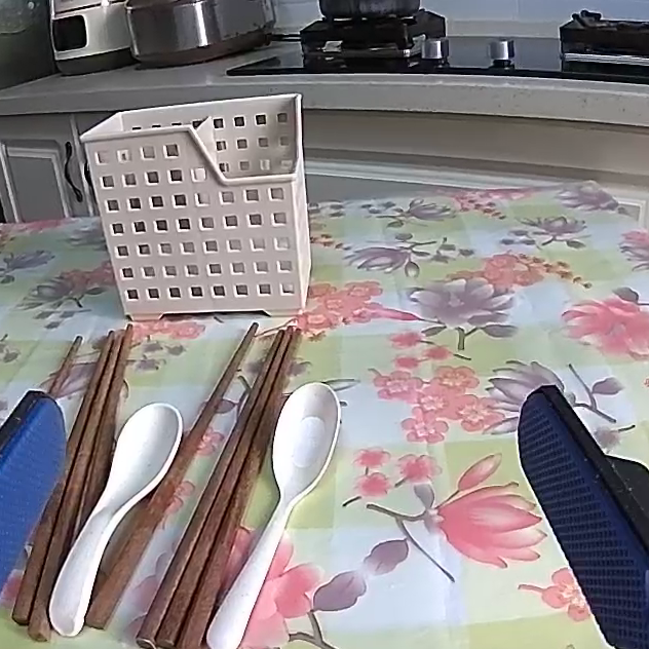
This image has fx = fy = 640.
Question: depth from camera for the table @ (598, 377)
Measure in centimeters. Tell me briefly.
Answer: The table @ (598, 377) has a depth from the camera of 34.8 cm.

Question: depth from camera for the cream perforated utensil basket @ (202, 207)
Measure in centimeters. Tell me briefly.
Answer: The cream perforated utensil basket @ (202, 207) has a depth from the camera of 43.2 cm.

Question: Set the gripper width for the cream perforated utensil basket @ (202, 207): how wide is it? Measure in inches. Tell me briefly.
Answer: To fit around the cream perforated utensil basket @ (202, 207), the fingers should spread 5.9 in.

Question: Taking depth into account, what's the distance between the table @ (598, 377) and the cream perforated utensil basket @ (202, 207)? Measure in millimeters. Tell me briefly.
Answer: Straight-line distance, the table @ (598, 377) to the cream perforated utensil basket @ (202, 207): 282 mm.

